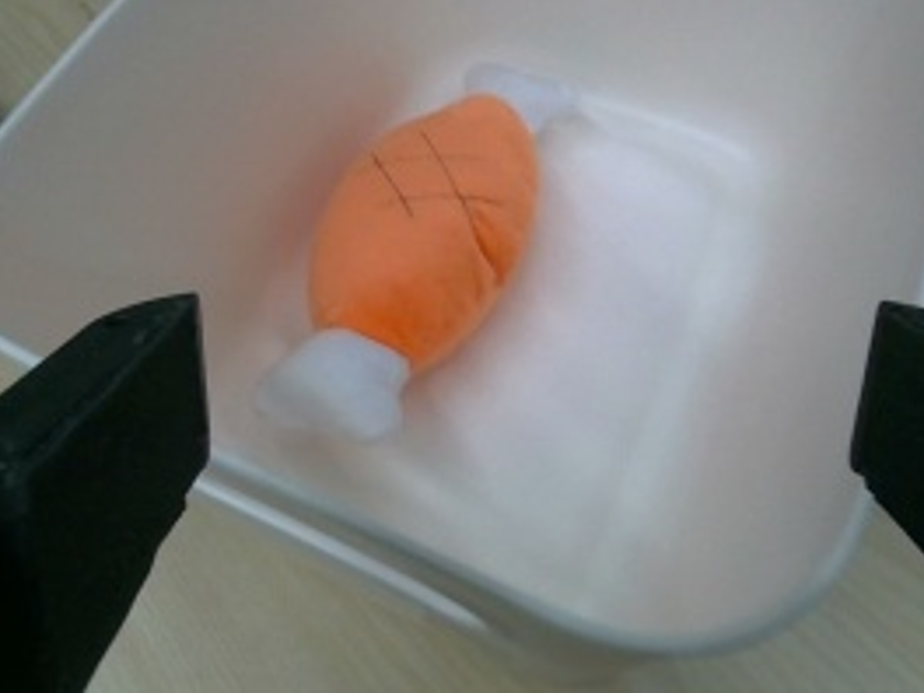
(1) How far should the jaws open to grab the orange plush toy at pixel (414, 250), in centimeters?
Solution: 7.1 cm
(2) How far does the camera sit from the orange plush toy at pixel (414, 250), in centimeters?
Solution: 25.8 cm
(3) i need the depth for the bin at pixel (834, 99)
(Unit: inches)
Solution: 11.2 in
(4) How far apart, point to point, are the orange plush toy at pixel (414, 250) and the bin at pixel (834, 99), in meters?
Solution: 0.169 m
